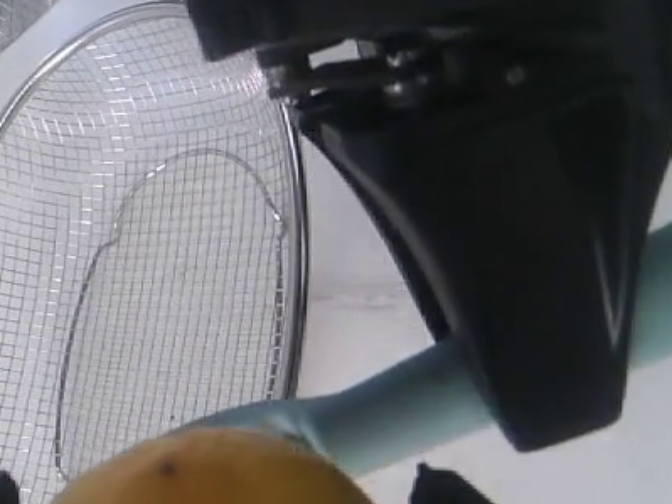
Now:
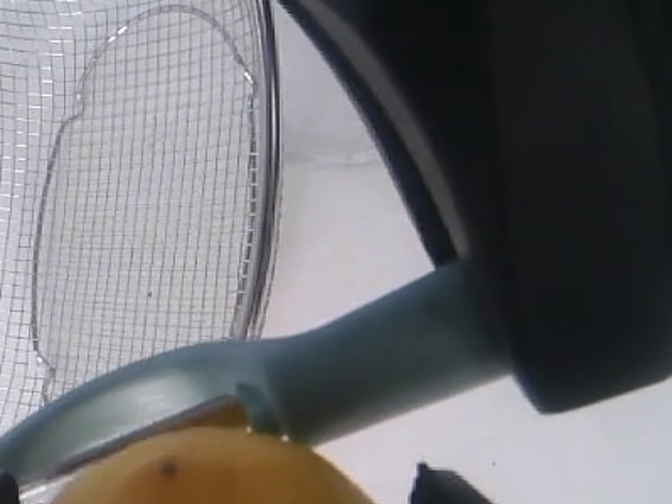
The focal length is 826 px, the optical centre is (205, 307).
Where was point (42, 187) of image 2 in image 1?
[75, 307]
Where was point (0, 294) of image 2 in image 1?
[27, 408]
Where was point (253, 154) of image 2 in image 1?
[279, 290]
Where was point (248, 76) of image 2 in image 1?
[277, 218]
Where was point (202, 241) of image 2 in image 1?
[227, 370]
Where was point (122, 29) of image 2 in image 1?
[160, 166]
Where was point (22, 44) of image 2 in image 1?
[67, 175]
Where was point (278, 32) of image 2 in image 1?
[307, 178]
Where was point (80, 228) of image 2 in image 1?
[108, 348]
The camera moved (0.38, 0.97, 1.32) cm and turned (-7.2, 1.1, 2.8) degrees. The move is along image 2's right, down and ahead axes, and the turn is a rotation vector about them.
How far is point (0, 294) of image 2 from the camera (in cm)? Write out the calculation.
In image 1: (27, 408)
Lens distortion: small
With the camera's turn undone = (27, 408) rotated by (7.2, -1.1, -2.8) degrees = (14, 313)
Shift in y = 313 - 294 = 19 px
Pixels from centre = 313 - 307 = 6 px
Depth = (focal length × move down - pixels from centre × move ahead) / shift = (826 × 0.97 - 6 × 1.32) / 19 = (801.22 - 7.92) / 19 = 793.3 / 19 = 41.8 cm
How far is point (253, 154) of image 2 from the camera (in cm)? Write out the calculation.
In image 1: (279, 290)
Lens distortion: small
With the camera's turn undone = (279, 290) rotated by (7.2, -1.1, -2.8) degrees = (260, 182)
Shift in y = 182 - 154 = 28 px
Pixels from centre = 182 - 307 = -125 px
Depth = (focal length × move down - pixels from centre × move ahead) / shift = (826 × 0.97 - (-125) × 1.32) / 28 = (801.22 - (-165)) / 28 = 966.22 / 28 = 34.5 cm
